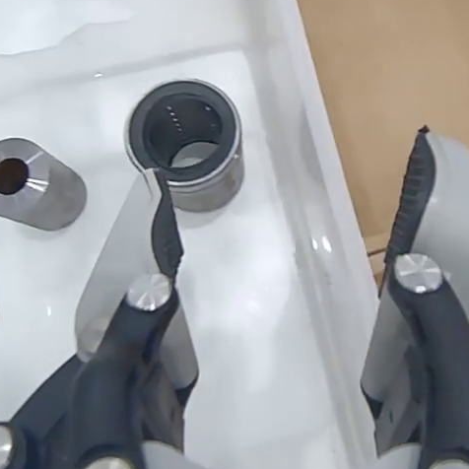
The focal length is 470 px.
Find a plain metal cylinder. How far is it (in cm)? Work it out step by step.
Pixel: (19, 180)
Edge pixels: (16, 220), (40, 148)
Apparent size = √((40 - 16)² + (220 - 148)²) = 76 px
Physical size ≈ 3.6 cm
Depth = focal length × physical size / apparent size = 470 × 3.6 / 76 = 22.3 cm
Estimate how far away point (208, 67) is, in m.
0.292
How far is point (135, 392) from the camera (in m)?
0.071
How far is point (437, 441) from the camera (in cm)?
6.3
